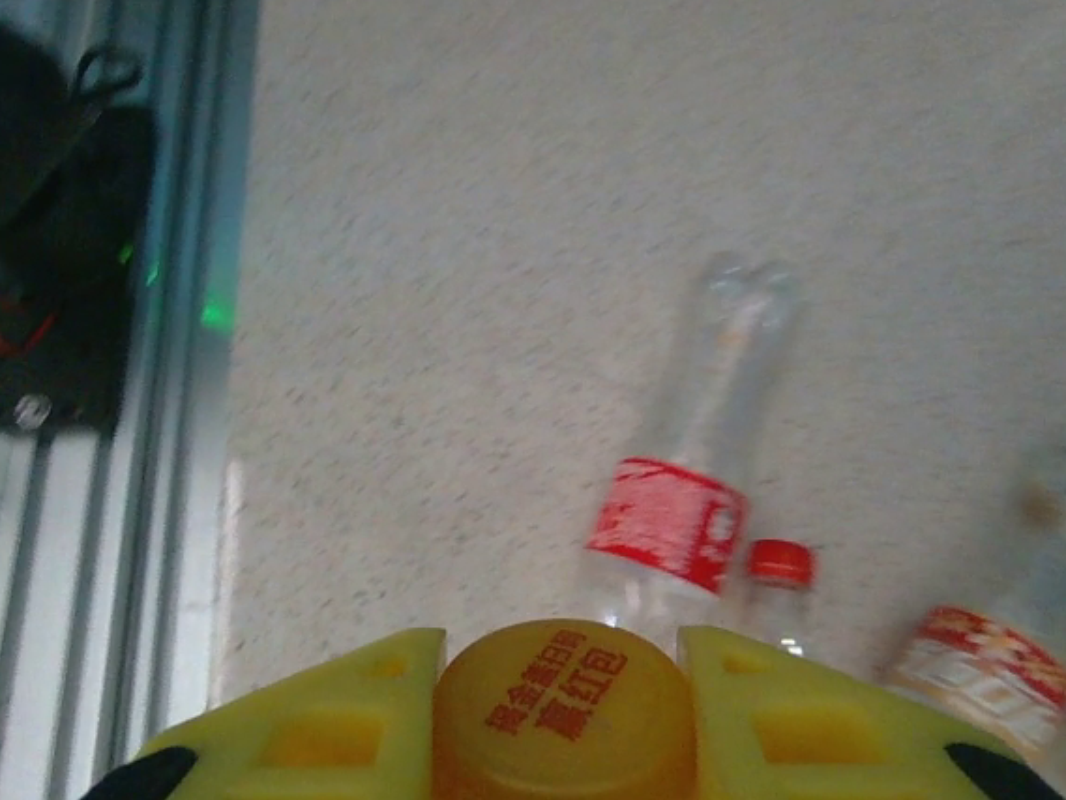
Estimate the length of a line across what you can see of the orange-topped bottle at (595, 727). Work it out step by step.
True size ~ 2.8 cm
Opposite edges: (435, 727), (694, 727)
Size in pixels = 694 - 435 = 259 px
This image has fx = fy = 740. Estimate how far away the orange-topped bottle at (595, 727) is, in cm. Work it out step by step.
Depth = focal length * true size / size in pixels = 740 * 2.8 / 259 = 8.0 cm
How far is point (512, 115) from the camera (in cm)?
44.9
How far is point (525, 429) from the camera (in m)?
0.380
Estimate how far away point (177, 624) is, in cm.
34.0
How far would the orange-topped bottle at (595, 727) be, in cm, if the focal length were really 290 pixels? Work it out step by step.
Depth = focal length * true size / size in pixels = 290 * 2.8 / 259 = 3.1 cm
